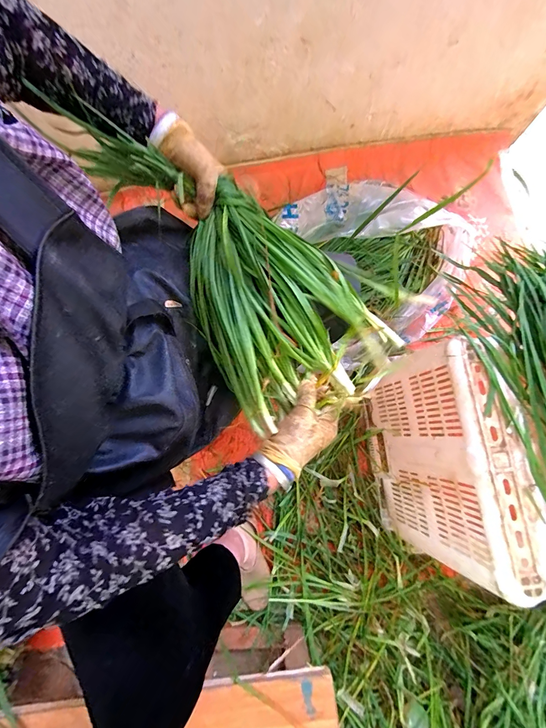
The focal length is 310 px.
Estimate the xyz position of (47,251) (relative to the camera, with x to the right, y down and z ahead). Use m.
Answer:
(-0.159, -0.079, 0.217)

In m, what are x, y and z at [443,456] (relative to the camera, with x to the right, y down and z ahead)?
(0.289, 0.158, 0.538)

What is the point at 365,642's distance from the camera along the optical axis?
67.0 cm

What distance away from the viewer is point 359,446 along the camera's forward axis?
78.1 cm

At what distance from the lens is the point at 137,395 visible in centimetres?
35.2

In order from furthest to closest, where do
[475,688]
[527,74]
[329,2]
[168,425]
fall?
[527,74] → [475,688] → [329,2] → [168,425]

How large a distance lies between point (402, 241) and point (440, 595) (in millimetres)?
833

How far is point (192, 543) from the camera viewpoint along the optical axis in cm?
31.2

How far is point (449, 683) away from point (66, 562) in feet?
2.820

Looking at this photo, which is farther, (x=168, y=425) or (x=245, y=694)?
(x=245, y=694)

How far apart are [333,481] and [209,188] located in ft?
2.150

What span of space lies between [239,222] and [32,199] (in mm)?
254

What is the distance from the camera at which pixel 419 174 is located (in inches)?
34.21

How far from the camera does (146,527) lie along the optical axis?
11.73 inches

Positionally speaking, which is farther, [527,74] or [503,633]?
[527,74]

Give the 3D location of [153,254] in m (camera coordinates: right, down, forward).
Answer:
(-0.172, -0.157, 0.446)

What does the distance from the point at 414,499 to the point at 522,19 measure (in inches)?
38.67

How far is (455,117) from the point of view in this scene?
0.817 m

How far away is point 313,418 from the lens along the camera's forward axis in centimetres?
37.8

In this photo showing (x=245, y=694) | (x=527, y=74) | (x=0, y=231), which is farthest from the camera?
(x=527, y=74)

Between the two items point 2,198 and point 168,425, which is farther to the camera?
point 168,425

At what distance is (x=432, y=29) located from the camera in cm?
62.6

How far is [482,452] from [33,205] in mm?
582
